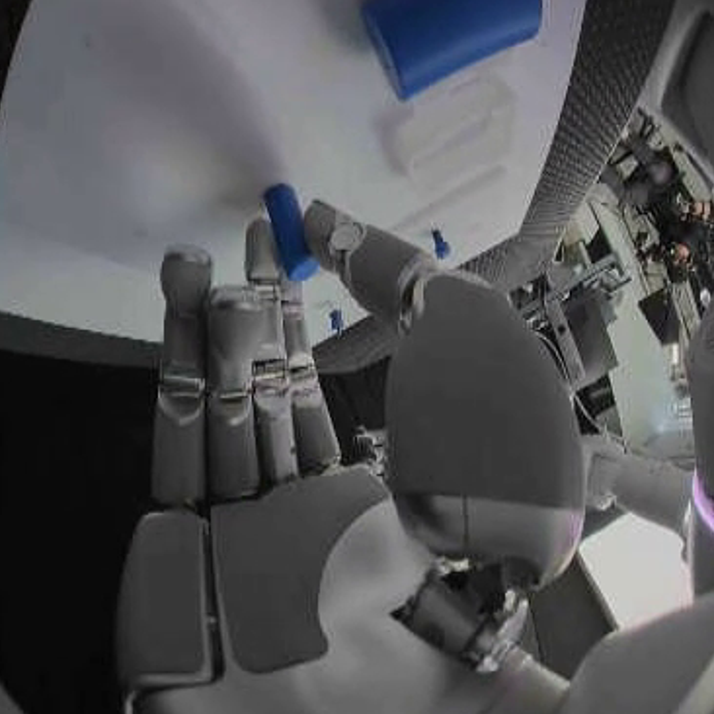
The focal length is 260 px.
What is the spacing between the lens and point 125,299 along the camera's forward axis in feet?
0.446

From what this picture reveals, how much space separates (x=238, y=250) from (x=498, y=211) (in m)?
0.237

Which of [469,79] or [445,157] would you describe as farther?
[445,157]

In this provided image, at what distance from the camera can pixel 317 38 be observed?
0.206 ft

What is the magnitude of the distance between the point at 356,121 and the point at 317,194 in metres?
0.042

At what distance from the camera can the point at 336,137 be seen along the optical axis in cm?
10.5

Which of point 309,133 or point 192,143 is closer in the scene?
point 192,143

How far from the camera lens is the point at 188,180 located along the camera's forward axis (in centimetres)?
9.2

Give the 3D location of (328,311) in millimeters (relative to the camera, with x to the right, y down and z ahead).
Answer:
(-32, -42, 295)

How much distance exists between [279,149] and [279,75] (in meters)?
0.031

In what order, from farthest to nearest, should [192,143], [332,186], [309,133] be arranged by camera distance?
[332,186] → [309,133] → [192,143]

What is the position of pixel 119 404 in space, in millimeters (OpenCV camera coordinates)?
(-270, 53, 226)

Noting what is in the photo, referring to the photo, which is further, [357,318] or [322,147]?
[357,318]

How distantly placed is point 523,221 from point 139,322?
0.416 meters

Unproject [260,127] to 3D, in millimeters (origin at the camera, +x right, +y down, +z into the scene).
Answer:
(-40, -76, 87)

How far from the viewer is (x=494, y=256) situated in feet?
1.134

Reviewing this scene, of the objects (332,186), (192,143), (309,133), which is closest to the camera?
(192,143)

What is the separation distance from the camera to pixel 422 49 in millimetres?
55

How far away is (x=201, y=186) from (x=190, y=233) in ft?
0.100

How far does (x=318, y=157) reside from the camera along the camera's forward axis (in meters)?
0.113

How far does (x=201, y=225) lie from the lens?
0.119 meters

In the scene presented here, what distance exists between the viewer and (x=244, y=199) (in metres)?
0.118

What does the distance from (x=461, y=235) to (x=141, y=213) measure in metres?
0.261
